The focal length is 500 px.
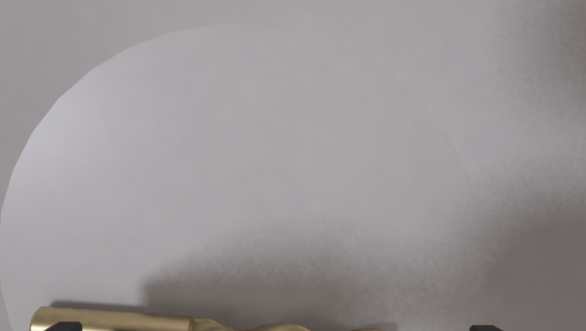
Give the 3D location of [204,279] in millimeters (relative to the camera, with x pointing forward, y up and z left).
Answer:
(141, -33, 26)

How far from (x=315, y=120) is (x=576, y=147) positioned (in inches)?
2.60

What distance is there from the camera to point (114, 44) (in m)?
0.129

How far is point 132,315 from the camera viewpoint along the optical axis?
0.137 metres

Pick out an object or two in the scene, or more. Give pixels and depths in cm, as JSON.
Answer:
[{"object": "plate", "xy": [268, 161], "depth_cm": 13.6}]

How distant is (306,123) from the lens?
135 millimetres

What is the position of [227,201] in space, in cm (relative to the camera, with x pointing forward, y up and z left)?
(13.8, -1.0, 1.8)

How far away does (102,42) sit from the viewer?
12.8 cm

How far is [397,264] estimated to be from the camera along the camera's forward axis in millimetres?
142

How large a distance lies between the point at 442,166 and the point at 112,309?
4.01 inches

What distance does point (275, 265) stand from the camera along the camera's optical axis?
0.141 metres

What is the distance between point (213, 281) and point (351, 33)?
0.078m

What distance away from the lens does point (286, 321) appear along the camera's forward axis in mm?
144

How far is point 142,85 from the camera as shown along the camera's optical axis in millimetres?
132

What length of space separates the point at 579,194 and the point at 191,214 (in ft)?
0.337
